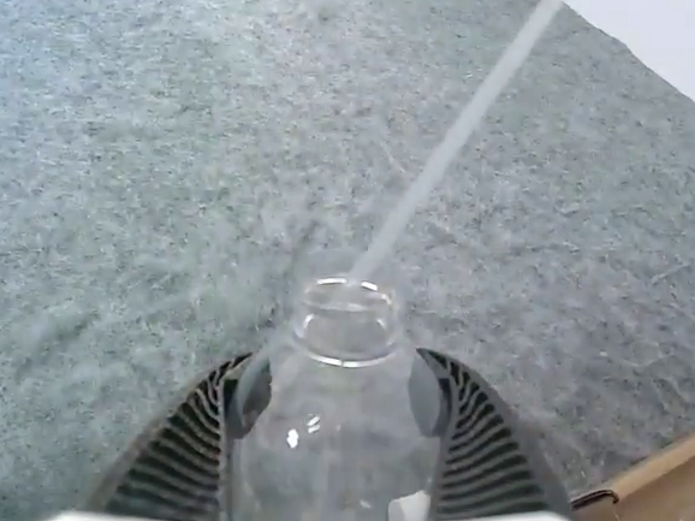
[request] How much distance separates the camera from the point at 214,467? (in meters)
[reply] 0.093 m
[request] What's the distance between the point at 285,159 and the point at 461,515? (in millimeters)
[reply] 239 mm
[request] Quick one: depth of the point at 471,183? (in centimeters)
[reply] 30.7 cm
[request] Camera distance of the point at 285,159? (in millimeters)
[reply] 296 mm
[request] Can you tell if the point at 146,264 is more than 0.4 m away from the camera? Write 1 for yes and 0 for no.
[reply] 0
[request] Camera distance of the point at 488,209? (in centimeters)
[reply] 29.8 cm
